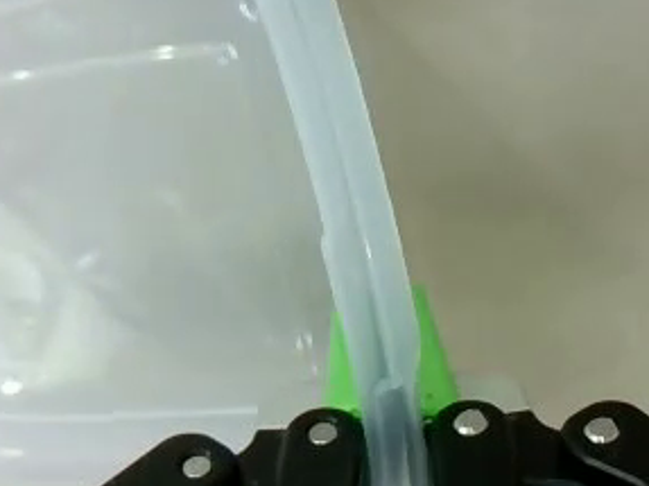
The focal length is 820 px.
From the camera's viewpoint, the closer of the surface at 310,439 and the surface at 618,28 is the surface at 310,439.
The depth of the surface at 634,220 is 19.4 centimetres.
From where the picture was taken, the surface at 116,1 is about 18.5 centimetres away.
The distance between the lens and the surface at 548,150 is 19.2 centimetres.
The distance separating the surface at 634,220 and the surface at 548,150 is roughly 2.9 centimetres.
